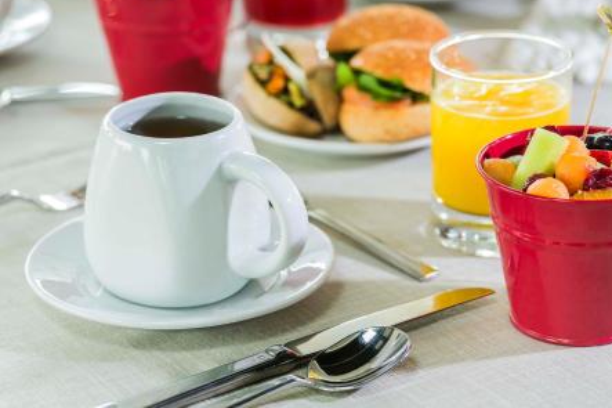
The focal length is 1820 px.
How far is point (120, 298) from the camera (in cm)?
89.8
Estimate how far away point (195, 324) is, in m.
0.876
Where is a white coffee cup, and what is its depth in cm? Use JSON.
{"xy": [187, 206], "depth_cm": 87.3}
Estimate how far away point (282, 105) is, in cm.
112.7
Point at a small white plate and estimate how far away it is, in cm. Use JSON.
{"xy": [100, 306], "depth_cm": 88.9}
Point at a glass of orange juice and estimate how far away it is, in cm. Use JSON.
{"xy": [485, 115], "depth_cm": 98.5}
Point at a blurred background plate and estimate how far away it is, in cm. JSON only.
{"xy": [323, 141], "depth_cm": 110.2}
